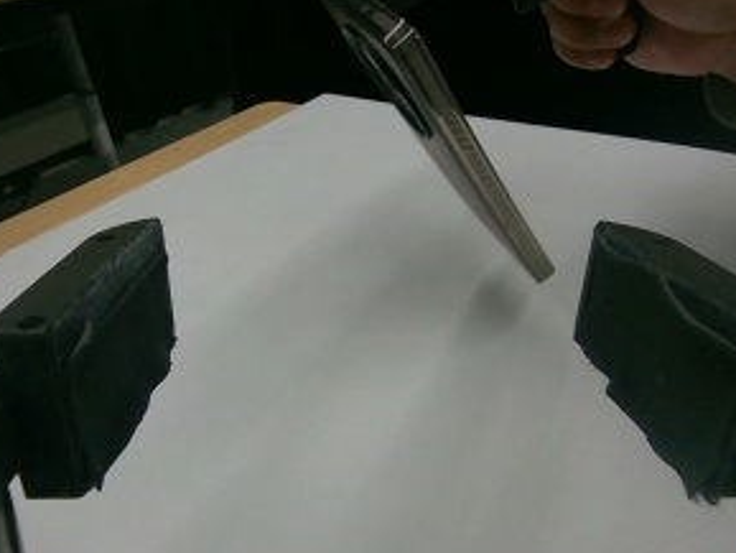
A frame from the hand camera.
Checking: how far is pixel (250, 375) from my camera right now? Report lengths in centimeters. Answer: 28.9 cm.
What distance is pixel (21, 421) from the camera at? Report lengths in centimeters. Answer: 7.1 cm.
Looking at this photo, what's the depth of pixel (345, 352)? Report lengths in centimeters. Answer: 30.1 cm.
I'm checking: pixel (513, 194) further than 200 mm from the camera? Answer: Yes.
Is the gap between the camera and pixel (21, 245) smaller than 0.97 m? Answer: Yes.
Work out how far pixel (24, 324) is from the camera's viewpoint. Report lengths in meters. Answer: 0.069 m.
